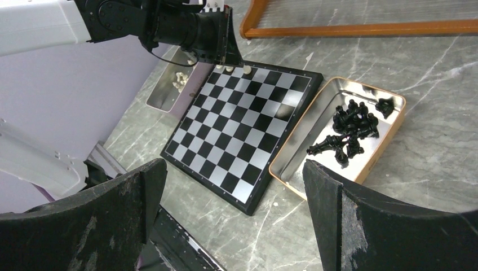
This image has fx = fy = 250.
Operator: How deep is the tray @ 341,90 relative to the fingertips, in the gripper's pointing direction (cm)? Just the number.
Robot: 24.8
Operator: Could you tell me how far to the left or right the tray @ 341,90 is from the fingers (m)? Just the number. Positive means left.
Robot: -0.173
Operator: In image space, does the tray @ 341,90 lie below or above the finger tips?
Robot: above
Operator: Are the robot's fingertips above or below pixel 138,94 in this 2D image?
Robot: below
